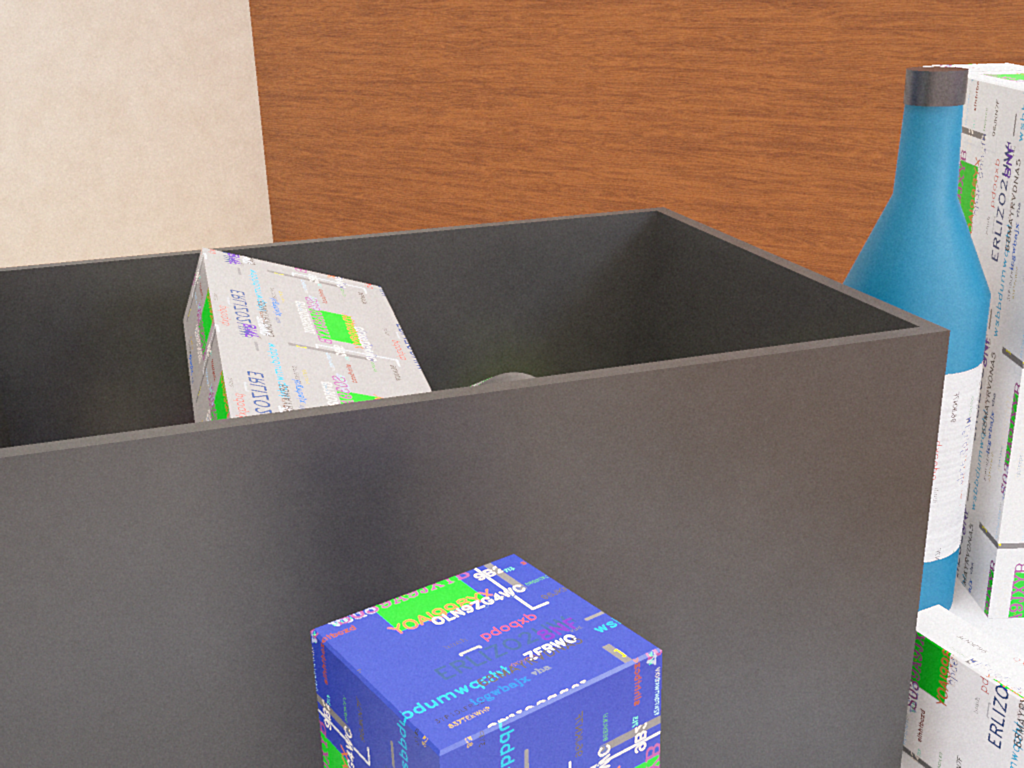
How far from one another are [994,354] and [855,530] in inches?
9.03

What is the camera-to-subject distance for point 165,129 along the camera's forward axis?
4.263 metres

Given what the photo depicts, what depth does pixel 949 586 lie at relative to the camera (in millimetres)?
640

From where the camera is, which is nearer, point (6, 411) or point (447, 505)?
point (447, 505)

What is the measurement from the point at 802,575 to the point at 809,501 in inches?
1.28

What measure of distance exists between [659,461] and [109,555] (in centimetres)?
19.0

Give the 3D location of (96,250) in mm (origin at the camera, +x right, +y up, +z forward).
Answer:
(-1519, 488, 4114)

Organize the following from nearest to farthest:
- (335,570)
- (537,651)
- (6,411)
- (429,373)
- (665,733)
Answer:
(537,651) → (335,570) → (665,733) → (6,411) → (429,373)

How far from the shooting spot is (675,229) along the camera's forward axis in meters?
0.633

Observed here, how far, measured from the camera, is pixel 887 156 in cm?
320.0

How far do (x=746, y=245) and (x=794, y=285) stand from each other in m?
0.055

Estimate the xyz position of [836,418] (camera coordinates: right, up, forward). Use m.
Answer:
(0.123, -0.013, 0.427)

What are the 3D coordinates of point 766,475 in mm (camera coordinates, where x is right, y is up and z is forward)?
(96, -35, 425)

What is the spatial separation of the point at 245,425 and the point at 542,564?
0.120 m

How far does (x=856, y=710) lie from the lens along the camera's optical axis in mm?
480

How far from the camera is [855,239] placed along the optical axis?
3325 millimetres

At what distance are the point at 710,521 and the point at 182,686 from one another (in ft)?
0.650

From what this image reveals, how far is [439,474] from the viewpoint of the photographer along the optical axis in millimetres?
384

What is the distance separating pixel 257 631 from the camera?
0.382 metres

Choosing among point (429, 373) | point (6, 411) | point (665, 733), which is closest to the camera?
point (665, 733)

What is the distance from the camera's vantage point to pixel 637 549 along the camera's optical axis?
1.373 ft

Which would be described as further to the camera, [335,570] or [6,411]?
[6,411]

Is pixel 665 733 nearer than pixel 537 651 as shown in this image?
No
